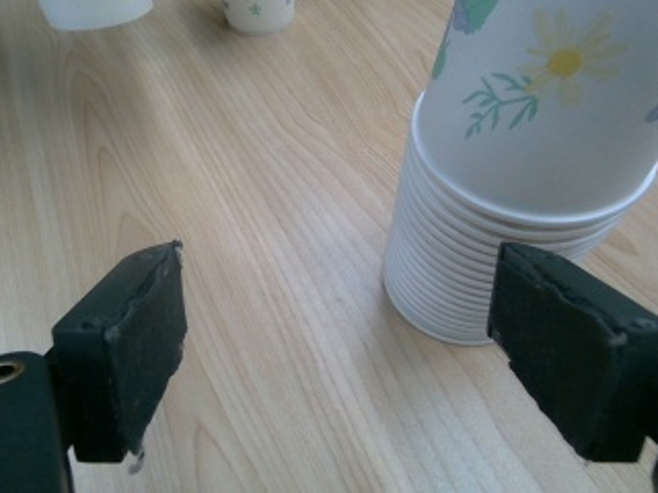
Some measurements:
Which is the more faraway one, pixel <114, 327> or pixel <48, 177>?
Pixel <48, 177>.
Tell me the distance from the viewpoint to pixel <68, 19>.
0.199 metres.
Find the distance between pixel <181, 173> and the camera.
0.259 metres.
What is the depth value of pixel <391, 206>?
0.245 metres.
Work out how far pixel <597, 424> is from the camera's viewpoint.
0.072 metres.
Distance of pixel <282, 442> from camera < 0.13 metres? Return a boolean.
False
